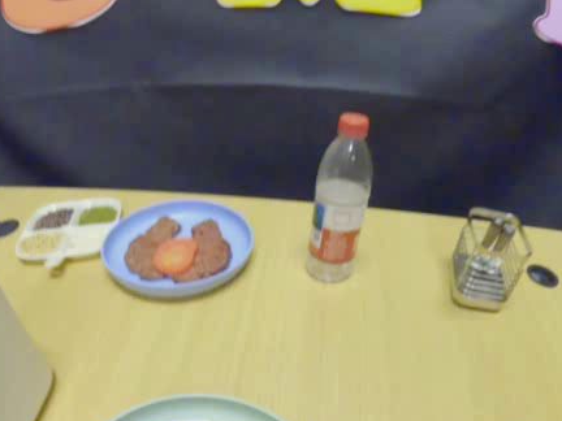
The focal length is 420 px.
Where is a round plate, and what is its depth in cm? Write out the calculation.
Pixel: (187, 211)
Edge pixels: (102, 249), (251, 249)
Size in pixels = 251 − 102 = 149 px
Real size ≈ 21.3 cm
Distance = focal length × real size ÷ size in pixels = 420 × 21.3 ÷ 149 = 60.0 cm
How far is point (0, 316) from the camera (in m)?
0.296
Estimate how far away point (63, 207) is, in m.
0.660
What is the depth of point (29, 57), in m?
0.629
